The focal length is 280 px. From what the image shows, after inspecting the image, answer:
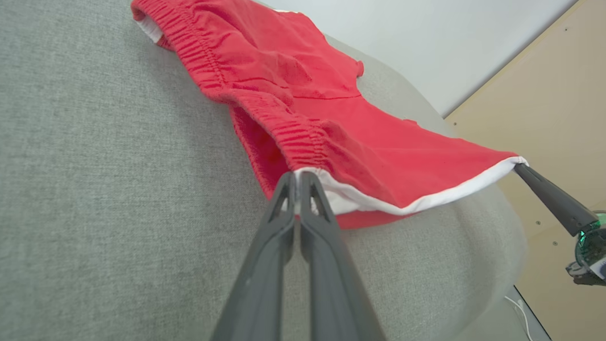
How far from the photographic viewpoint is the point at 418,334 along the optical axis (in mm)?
196

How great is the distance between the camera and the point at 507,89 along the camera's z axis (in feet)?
3.394

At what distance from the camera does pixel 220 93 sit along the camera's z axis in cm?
16.2

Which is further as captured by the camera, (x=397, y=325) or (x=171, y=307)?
(x=397, y=325)

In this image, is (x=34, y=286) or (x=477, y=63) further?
(x=477, y=63)

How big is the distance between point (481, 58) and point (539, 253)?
0.720m

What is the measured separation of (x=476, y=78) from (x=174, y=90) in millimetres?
1217

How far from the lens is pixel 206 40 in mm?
173

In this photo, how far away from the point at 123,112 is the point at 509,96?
126.0cm

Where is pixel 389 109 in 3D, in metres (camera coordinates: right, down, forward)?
(0.130, -0.091, 0.416)

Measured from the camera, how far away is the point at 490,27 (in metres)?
0.879

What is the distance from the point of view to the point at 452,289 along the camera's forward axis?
25.1cm

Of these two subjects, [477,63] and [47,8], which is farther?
[477,63]

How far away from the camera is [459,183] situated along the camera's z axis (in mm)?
257

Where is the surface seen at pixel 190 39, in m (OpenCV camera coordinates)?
(-0.070, -0.082, 0.170)

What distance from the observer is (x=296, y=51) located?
291 mm
